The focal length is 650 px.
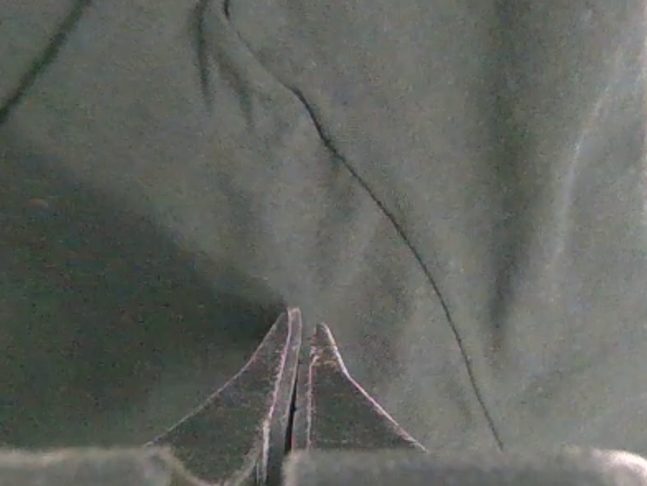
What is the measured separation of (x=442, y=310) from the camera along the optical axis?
0.564ft

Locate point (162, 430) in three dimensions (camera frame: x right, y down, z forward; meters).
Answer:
(-0.037, 0.043, 0.147)

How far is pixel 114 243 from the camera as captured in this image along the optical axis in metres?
0.129

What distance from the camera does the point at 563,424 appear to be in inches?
8.44

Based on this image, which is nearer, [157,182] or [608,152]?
[157,182]

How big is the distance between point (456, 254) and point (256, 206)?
0.186ft

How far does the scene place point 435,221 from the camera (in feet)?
0.529

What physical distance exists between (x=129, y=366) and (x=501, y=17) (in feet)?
0.370

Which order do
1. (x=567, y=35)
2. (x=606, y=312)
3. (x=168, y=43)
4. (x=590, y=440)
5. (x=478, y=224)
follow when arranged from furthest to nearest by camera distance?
(x=590, y=440) → (x=606, y=312) → (x=478, y=224) → (x=567, y=35) → (x=168, y=43)

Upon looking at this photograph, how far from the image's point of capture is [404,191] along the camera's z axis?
0.155m

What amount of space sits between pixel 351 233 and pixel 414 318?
0.031m

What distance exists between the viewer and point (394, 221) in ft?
0.516

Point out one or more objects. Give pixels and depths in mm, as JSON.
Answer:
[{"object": "dark cloth", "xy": [379, 101], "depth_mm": 145}]

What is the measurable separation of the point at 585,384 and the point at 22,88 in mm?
185

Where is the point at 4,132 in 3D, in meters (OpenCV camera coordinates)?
(-0.056, -0.019, 0.114)

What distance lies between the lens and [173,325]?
0.141 meters

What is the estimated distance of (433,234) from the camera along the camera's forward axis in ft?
0.532

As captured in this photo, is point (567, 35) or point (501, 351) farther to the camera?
point (501, 351)
